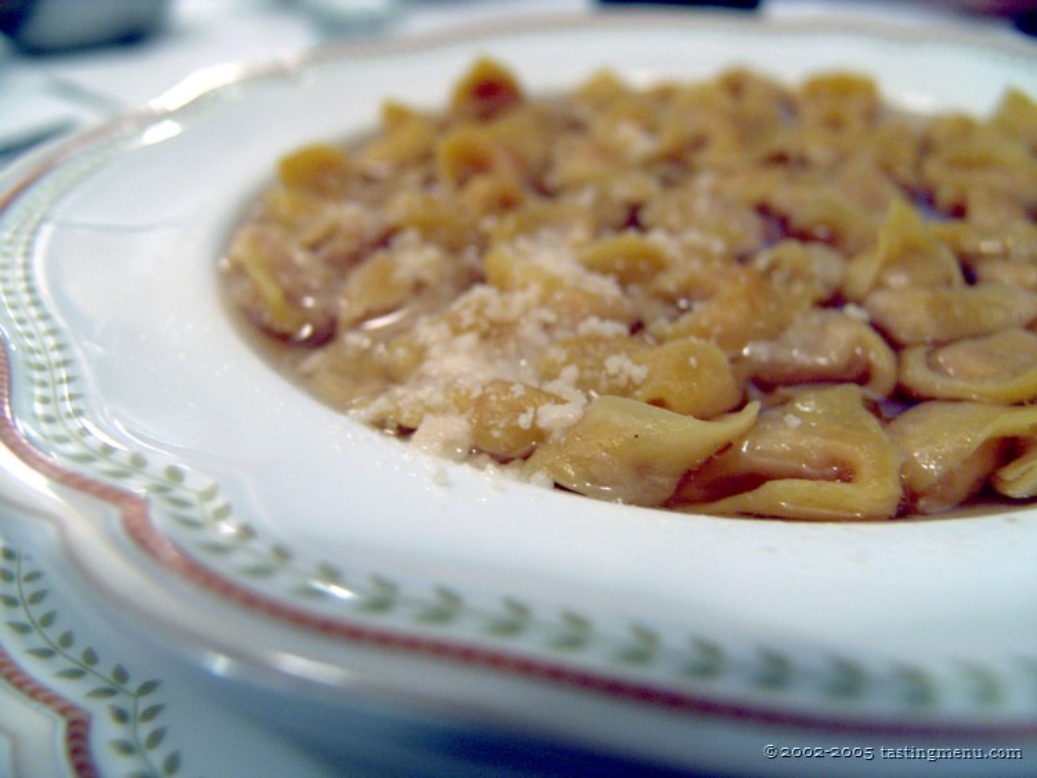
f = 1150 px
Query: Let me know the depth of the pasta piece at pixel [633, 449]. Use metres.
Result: Somewhere near 0.140 m.
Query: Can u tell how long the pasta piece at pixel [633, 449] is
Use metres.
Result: Best guess, 0.028 m.
